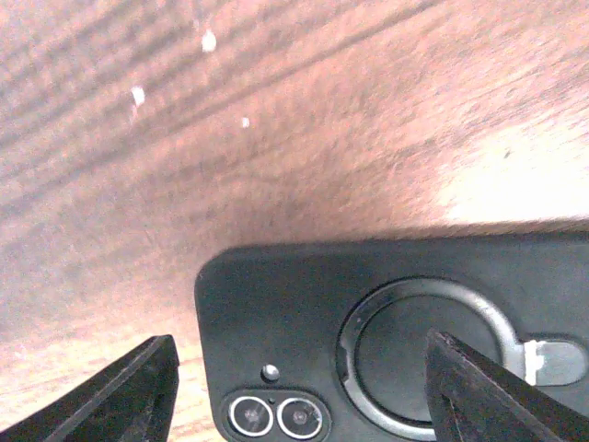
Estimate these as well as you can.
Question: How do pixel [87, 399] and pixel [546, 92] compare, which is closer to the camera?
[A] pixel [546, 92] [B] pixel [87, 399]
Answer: B

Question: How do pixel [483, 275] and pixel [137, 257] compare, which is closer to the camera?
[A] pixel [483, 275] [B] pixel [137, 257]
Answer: A

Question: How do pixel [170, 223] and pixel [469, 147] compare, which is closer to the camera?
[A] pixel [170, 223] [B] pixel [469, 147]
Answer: B

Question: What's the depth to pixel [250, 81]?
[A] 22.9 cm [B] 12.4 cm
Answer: B

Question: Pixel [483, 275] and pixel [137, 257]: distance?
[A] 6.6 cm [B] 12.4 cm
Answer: B

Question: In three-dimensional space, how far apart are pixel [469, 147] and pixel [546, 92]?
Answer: 2.6 cm.

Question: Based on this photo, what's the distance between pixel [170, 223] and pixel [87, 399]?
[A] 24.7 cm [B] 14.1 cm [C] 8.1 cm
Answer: C

